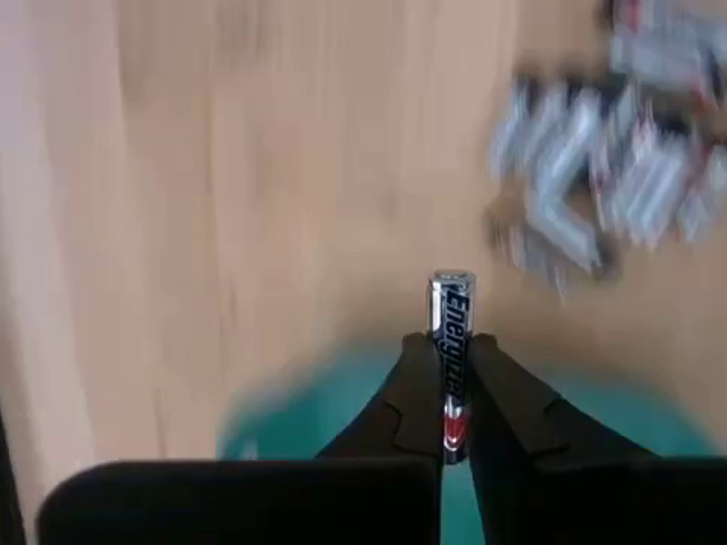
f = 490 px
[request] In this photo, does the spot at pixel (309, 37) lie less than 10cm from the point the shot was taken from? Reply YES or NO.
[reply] NO.
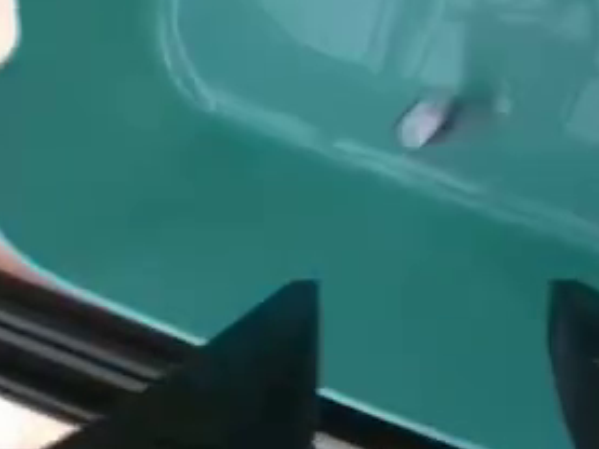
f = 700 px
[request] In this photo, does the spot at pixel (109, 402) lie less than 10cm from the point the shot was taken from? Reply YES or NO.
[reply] NO.
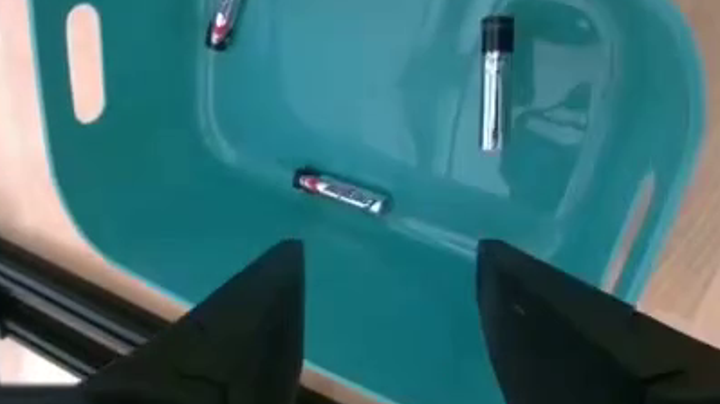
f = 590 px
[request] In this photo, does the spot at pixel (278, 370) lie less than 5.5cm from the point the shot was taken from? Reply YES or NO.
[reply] NO.
